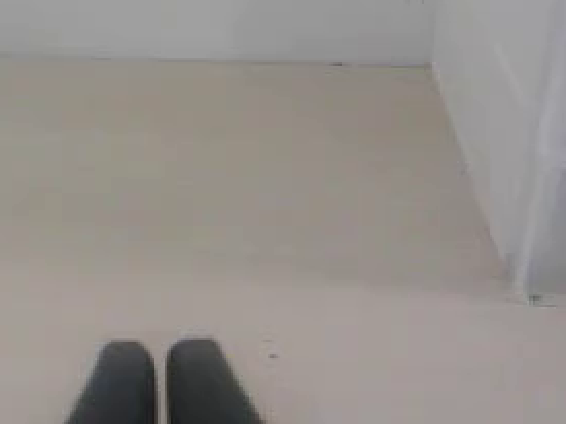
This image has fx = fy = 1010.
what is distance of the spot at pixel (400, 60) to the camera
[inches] Close to 24.9in.
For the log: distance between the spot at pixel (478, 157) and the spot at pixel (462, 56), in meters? It comes to 0.067m.
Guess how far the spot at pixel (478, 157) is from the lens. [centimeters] 50.5cm, roughly.
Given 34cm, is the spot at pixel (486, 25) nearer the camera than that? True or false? False.
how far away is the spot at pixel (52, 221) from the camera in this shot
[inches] Approximately 18.3in.
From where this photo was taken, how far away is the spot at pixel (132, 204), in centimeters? The camera is 48.2cm from the spot at pixel (132, 204).
